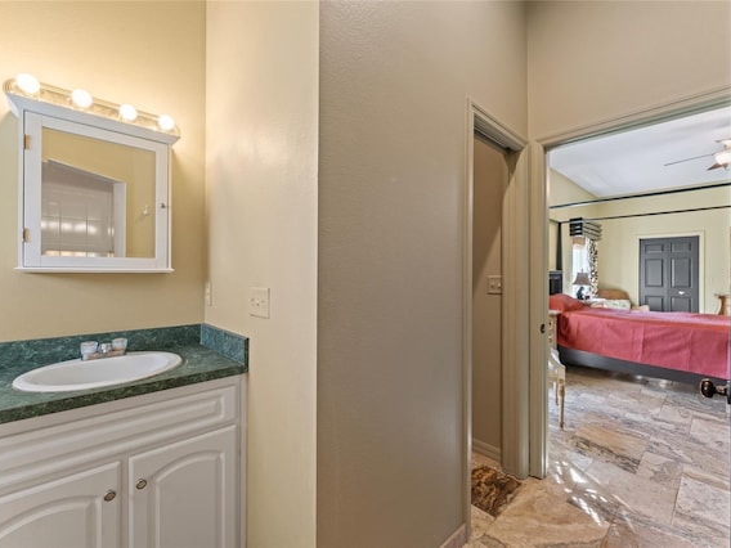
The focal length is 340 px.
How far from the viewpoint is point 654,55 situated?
1.65 m

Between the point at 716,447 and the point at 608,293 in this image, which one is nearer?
the point at 716,447

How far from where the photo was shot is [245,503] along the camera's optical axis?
1.39 m

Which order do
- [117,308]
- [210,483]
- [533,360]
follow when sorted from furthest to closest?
[533,360] → [117,308] → [210,483]

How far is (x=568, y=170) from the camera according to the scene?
5.18 meters

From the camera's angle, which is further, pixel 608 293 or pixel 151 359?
pixel 608 293

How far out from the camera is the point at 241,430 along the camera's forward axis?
4.56 feet

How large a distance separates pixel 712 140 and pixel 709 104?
3.43 metres

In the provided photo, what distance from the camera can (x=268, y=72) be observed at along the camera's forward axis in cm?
127

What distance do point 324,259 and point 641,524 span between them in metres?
2.09

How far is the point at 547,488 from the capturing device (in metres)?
1.97

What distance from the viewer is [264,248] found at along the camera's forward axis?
1.28m

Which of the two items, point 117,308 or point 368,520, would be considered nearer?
point 368,520

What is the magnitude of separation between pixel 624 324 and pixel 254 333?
4.21m

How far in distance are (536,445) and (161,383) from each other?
6.74ft

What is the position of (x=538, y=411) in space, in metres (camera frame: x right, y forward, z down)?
(1.04, 2.04, 0.82)

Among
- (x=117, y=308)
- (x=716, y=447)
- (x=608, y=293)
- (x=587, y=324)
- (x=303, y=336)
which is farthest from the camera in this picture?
(x=608, y=293)

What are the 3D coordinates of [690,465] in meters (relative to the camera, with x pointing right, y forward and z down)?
(2.12, 2.23, 1.25)

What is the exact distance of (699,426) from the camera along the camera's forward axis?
2.82 metres

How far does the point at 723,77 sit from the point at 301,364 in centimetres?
211

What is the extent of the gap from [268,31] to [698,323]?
483cm

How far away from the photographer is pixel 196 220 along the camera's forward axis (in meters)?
1.82

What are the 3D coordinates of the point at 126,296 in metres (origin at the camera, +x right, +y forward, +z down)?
(-1.15, 1.61, 0.11)
